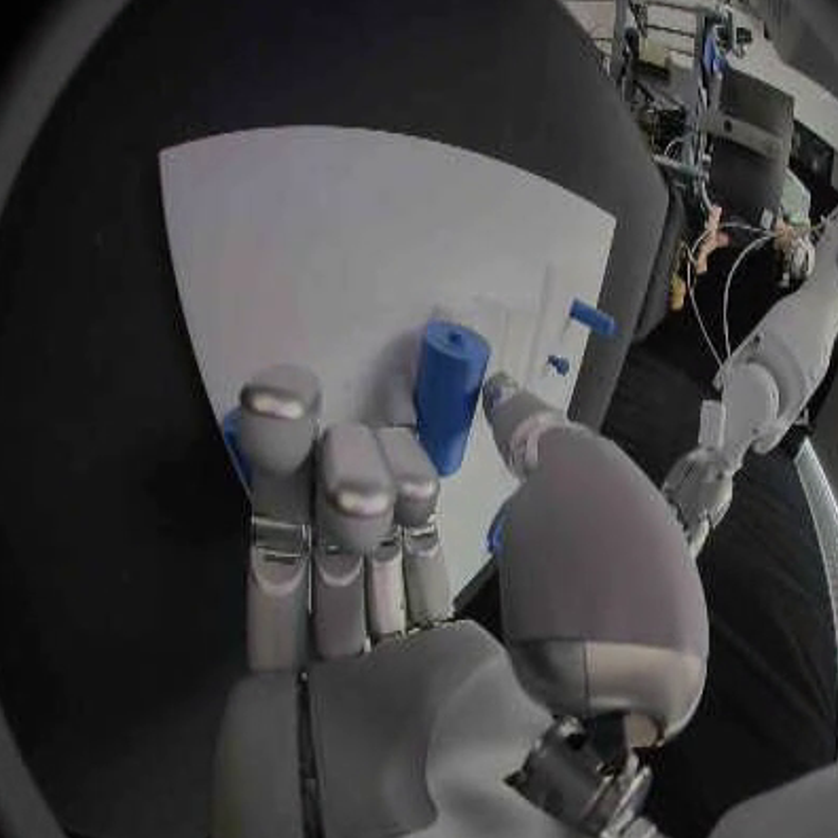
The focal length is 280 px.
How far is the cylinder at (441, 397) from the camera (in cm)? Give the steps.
Real size ≈ 2.9 cm
Edge pixels: (414, 391), (474, 406)
Apparent size = √((474 − 414)² + (406 − 391)²) = 62 px
Distance = focal length × real size / apparent size = 280 × 2.9 / 62 = 13.1 cm
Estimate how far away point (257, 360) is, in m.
0.088
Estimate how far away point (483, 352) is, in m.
0.126
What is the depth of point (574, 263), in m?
0.224
